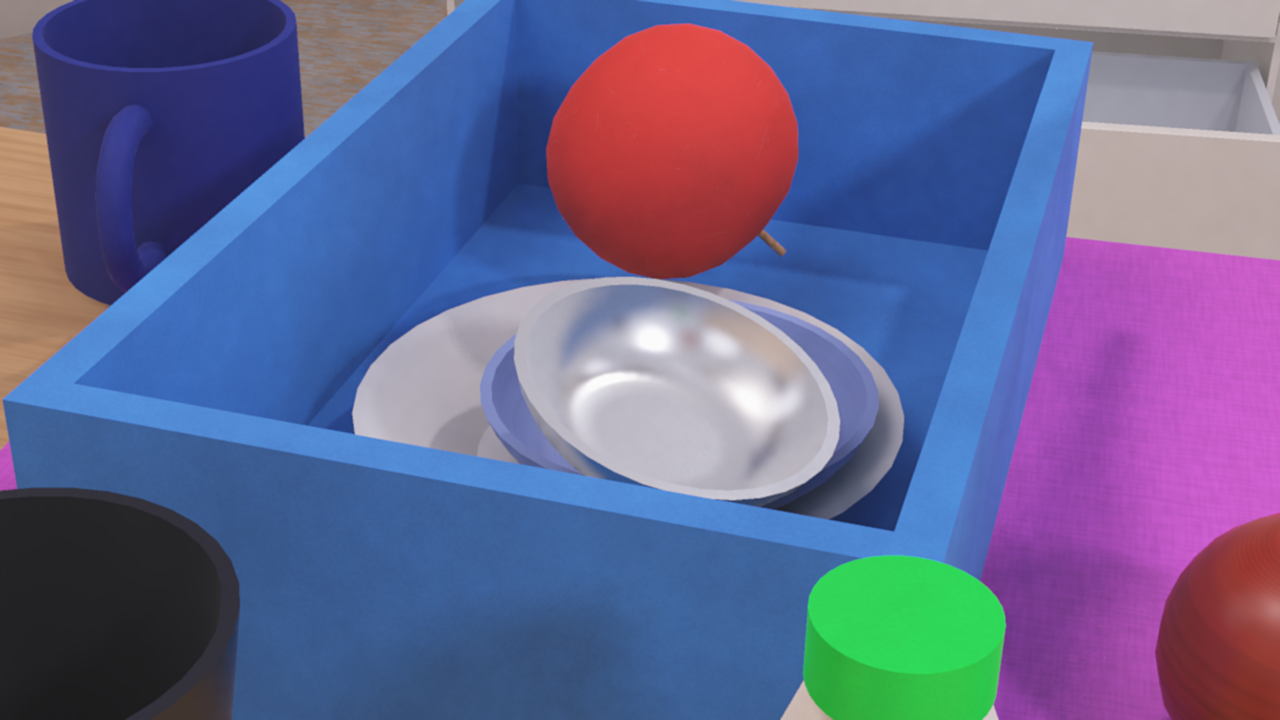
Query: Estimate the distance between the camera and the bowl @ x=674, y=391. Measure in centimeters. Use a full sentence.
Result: The range from the camera to the bowl @ x=674, y=391 is 48.8 cm.
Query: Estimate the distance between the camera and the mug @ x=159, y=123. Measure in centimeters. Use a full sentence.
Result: The range from the camera to the mug @ x=159, y=123 is 57.8 cm.
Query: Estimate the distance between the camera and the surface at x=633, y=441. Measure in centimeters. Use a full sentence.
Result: The range from the camera to the surface at x=633, y=441 is 46.9 cm.
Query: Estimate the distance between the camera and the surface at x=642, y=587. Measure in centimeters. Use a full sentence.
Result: The range from the camera to the surface at x=642, y=587 is 38.9 cm.
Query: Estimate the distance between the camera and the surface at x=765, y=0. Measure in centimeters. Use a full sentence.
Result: The range from the camera to the surface at x=765, y=0 is 166.6 cm.
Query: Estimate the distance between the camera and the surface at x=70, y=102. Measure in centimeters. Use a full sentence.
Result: The range from the camera to the surface at x=70, y=102 is 58.2 cm.
